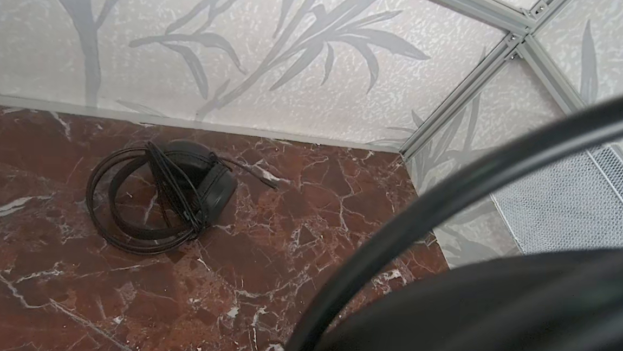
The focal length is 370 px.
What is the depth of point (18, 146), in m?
0.586
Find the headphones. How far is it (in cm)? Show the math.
Pixel: (194, 178)
Endpoints: (157, 145), (198, 235)
Size in the image = √((198 − 157)² + (235 − 145)²) = 99 px
Actual size ≈ 15.1 cm
Distance = focal length × actual size ÷ size in the image = 370 × 15.1 ÷ 99 = 56.4 cm
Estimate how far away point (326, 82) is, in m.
0.799
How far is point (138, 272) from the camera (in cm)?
57.2
